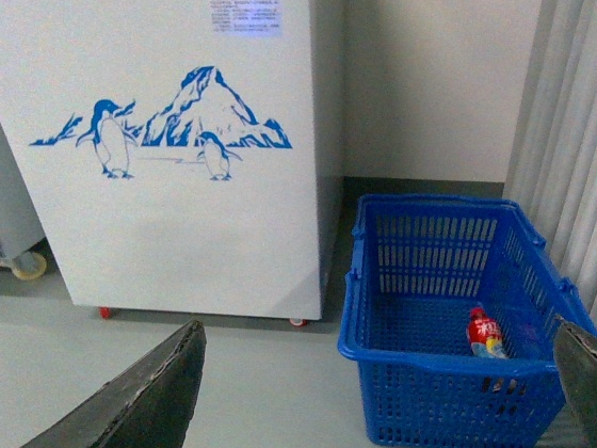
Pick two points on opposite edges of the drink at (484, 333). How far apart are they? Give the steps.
True size ≈ 5.9 cm
Opposite edges: (468, 338), (500, 330)
Size in pixels = √((500 − 468)² + (338 − 330)²) = 33 px
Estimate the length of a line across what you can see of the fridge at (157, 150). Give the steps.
True size ≈ 49.6 cm
Opposite edges: (11, 150), (315, 150)
Size in pixels = 315 − 11 = 304 px
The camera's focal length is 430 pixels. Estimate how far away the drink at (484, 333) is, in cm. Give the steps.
Distance from the camera = focal length × true size ÷ size in pixels = 430 × 5.9 ÷ 33 = 76.9 cm
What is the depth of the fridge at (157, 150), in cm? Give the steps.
Distance from the camera = focal length × true size ÷ size in pixels = 430 × 49.6 ÷ 304 = 70.2 cm
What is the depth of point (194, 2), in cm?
56.4
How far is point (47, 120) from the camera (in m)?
0.655
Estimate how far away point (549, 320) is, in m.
0.614
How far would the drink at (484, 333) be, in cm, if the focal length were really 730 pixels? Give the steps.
Distance from the camera = focal length × true size ÷ size in pixels = 730 × 5.9 ÷ 33 = 130.5 cm
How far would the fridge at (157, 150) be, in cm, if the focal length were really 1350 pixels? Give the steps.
Distance from the camera = focal length × true size ÷ size in pixels = 1350 × 49.6 ÷ 304 = 220.3 cm
